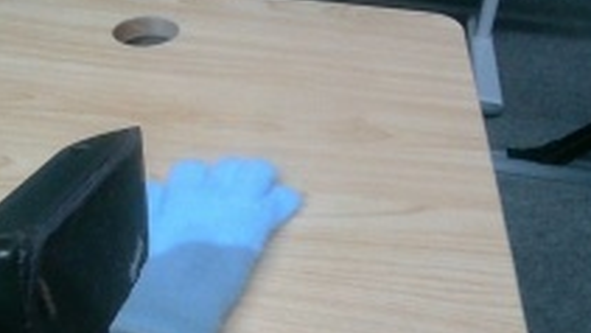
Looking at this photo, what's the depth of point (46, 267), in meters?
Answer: 0.067
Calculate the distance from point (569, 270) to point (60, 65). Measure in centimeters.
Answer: 97.1
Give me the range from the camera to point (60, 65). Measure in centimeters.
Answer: 42.7
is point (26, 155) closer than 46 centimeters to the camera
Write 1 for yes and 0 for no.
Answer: 1
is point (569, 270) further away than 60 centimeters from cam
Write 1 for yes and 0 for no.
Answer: 1
